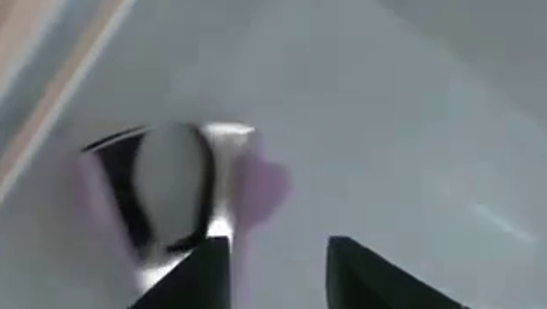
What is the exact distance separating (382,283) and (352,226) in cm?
6.9

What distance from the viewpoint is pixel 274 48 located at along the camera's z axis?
0.472 ft

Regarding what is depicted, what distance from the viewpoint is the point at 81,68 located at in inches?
5.24

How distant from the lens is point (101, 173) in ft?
0.419

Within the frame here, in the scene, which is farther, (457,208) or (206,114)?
(457,208)

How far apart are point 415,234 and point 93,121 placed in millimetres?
91

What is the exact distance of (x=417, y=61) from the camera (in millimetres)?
155

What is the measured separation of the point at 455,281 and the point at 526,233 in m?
0.027

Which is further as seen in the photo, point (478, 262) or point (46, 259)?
point (478, 262)

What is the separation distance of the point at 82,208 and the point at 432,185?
0.308ft

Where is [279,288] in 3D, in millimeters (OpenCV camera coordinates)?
(1, 36, 151)

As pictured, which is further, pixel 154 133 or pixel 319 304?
pixel 319 304

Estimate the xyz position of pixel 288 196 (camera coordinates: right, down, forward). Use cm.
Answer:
(0.4, 1.1, 14.9)

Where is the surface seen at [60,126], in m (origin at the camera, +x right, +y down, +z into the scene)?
(-0.052, -0.007, 0.133)

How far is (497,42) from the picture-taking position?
0.161 meters

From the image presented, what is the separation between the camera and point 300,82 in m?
0.147

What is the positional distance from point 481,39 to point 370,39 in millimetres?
33

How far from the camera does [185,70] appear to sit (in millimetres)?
139

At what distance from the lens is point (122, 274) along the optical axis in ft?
0.460

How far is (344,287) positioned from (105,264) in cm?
7.1

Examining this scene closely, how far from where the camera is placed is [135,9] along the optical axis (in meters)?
0.135
